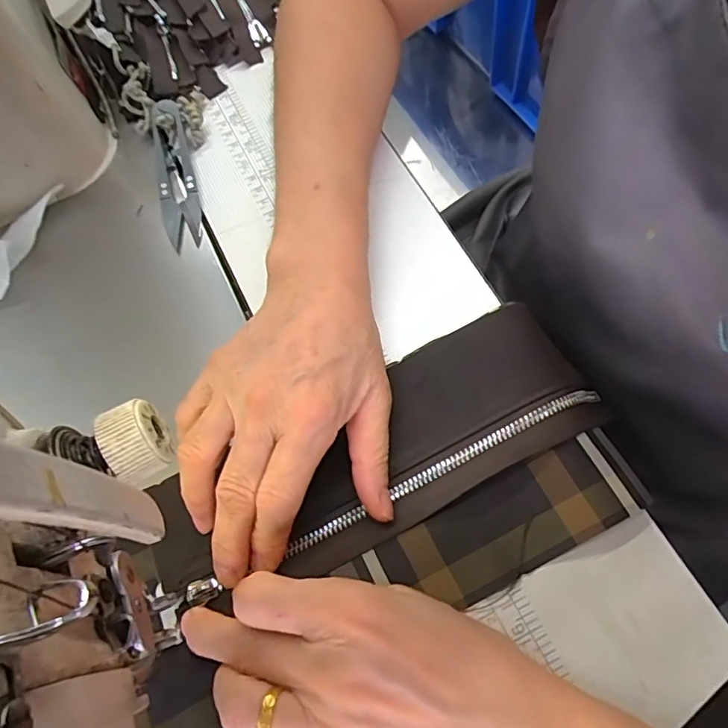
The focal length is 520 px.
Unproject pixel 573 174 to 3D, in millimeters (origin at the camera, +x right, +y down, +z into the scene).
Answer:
(95, -86, 238)

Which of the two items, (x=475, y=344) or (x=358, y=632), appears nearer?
(x=358, y=632)

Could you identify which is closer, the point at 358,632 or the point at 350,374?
the point at 358,632

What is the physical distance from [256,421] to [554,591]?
0.478 feet

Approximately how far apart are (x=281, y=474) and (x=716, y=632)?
0.615 feet

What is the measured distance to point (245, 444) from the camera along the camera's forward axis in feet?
0.704

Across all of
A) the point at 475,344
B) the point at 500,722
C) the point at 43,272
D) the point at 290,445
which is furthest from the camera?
the point at 43,272

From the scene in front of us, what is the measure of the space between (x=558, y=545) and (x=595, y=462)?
41mm

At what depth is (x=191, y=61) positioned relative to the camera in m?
0.346

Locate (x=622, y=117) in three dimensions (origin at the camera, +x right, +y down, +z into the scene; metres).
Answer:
(0.104, -0.099, 0.211)

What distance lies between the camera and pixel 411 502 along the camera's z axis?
240 mm

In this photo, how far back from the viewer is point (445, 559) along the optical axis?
23.2 cm

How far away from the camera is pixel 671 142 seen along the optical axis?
0.199 metres

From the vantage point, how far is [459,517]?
23.7 centimetres

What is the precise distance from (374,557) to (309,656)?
2.39 inches

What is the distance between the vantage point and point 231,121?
13.18 inches

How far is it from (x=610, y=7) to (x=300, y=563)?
260 mm

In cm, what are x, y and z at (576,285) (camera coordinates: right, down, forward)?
(10.5, -3.9, 25.7)

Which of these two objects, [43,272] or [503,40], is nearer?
[43,272]

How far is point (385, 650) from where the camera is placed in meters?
0.174

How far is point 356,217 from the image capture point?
261 mm

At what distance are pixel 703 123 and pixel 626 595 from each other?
0.186m

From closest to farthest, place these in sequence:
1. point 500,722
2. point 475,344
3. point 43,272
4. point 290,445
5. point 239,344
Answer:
point 500,722 → point 290,445 → point 239,344 → point 475,344 → point 43,272
